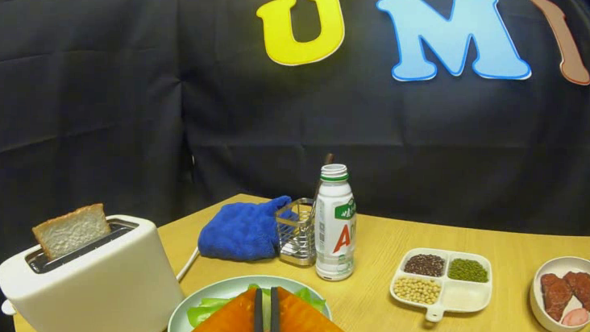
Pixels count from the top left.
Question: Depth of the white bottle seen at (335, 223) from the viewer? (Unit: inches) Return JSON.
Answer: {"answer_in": 14.5}

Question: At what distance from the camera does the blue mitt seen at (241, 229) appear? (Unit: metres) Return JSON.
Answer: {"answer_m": 0.504}

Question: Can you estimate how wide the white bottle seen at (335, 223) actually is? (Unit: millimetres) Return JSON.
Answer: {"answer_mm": 61}

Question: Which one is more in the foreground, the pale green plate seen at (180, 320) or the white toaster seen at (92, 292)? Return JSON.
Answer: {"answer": "white toaster"}

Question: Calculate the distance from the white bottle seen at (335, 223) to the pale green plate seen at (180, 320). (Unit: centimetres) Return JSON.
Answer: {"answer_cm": 26.6}

